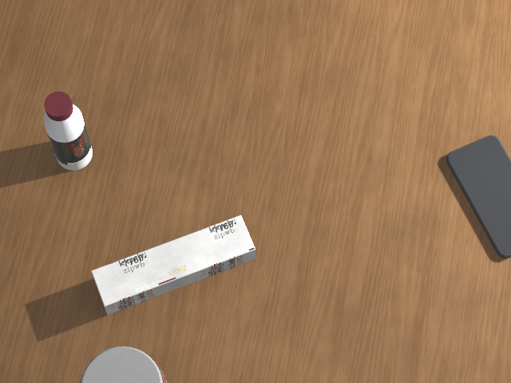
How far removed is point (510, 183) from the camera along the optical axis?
1469 mm

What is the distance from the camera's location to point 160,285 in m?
1.393

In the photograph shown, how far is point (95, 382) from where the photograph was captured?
4.083 ft

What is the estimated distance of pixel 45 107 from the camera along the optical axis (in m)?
1.359

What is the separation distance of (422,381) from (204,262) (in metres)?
0.277

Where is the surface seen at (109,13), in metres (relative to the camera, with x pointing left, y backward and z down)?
(0.181, -1.557, -0.221)

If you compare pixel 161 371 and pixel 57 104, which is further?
pixel 57 104

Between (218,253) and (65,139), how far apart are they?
21.3cm

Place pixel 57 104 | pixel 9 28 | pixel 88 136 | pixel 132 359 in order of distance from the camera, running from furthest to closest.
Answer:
1. pixel 9 28
2. pixel 88 136
3. pixel 57 104
4. pixel 132 359

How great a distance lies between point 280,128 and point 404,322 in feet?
0.907

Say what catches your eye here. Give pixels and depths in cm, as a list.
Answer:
- bottle (67, 132): 138.6 cm

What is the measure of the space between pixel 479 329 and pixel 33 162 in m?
0.555

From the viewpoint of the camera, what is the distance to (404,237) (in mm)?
1453

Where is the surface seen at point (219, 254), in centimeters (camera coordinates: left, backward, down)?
(4.0, -140.6, 7.0)

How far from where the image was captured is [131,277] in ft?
4.578

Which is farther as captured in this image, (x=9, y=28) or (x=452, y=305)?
(x=9, y=28)

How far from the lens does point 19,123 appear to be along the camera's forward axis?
1.503 metres

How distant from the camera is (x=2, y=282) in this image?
1.430 metres
